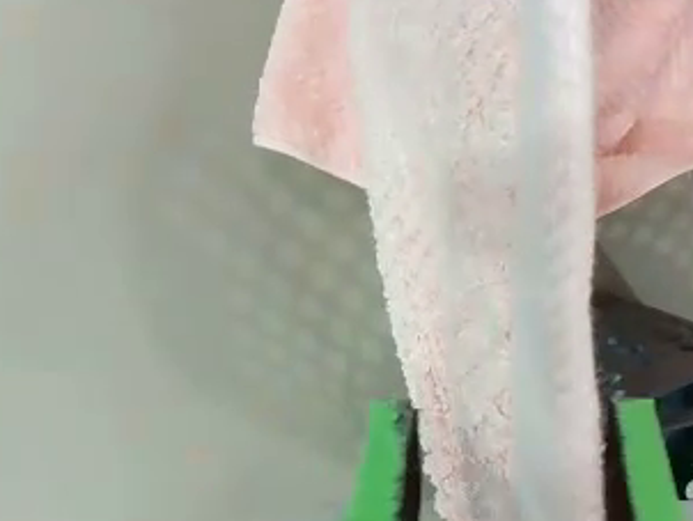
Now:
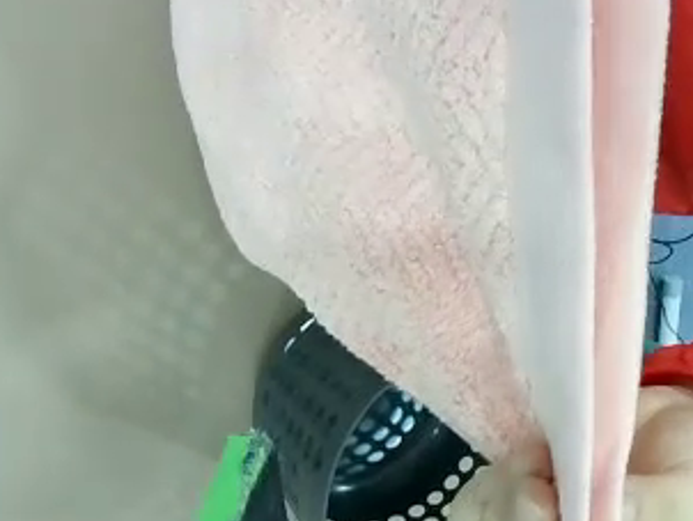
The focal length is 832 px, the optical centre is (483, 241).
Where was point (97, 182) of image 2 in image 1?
[255, 165]
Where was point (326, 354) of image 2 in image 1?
hidden
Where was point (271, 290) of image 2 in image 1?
hidden
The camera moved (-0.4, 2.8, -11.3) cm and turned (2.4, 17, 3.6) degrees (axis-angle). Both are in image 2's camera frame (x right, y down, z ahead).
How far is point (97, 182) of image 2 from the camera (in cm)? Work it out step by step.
Same point in image 1: (255, 165)
Lens distortion: too large to triangulate
Depth by eye ≈ 52.9 cm
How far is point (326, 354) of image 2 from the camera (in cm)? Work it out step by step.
Same point in image 1: hidden, so can't triangulate
Depth by eye ≈ 53.8 cm
